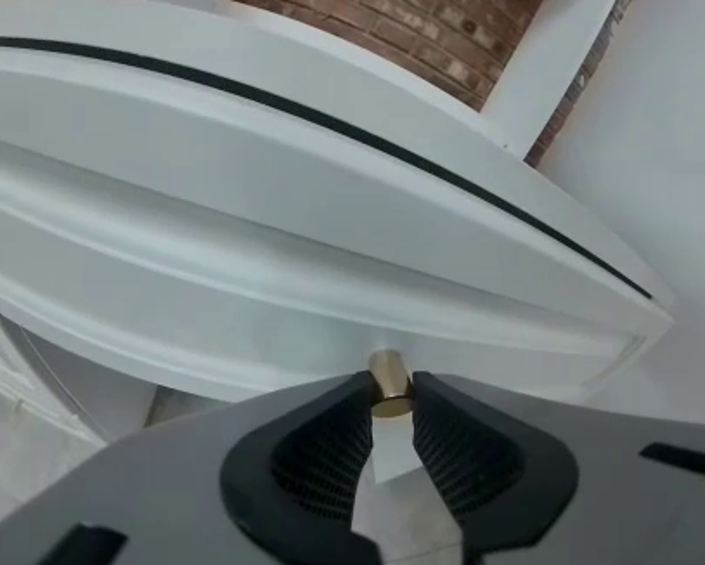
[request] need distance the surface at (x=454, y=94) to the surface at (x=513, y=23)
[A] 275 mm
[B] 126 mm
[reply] [A] 275 mm
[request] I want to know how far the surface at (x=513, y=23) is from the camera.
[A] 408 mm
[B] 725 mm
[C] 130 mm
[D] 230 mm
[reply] [A] 408 mm
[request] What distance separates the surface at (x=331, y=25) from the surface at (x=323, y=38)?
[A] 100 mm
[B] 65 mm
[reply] [A] 100 mm
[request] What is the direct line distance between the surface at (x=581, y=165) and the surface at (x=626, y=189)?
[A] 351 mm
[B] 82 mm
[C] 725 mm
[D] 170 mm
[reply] [D] 170 mm
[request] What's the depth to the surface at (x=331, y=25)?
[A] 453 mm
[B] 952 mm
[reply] [A] 453 mm
